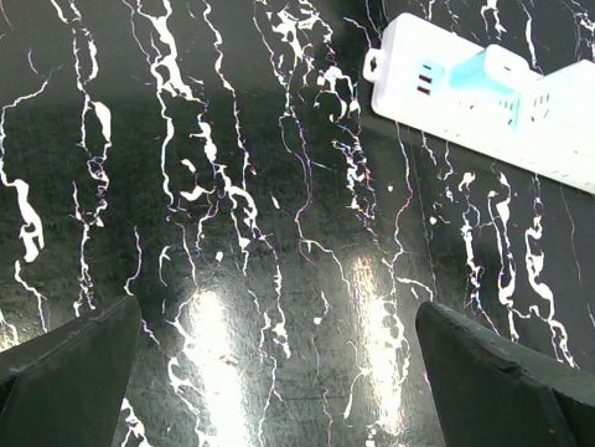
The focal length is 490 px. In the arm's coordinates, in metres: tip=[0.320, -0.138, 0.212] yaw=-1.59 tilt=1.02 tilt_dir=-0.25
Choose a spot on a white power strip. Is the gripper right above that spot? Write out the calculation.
White power strip: pixel (577, 126)
Going straight down, the gripper lands at: (179, 308)
Error right in the image ≈ 0.278 m
Error up in the image ≈ 0.142 m
Image right, in the arm's axes = (cos(yaw), sin(yaw)) = (cos(-1.59), sin(-1.59)) = (-0.019, -1.000)
Image up, in the arm's axes = (-sin(yaw), cos(yaw)) = (1.000, -0.019)
Move = error right × image right + error up × image up = 0.278 × (-0.019, -1.000) + 0.142 × (1.000, -0.019) = (0.137, -0.281) m
Goal = tip + move = (0.320, -0.138) + (0.137, -0.281) = (0.457, -0.419) m
Length of the move = √(0.137² + (-0.281)²) = 0.313 m
Lined up (within 0.02 m)? 0.313 ≥ 0.02, so no
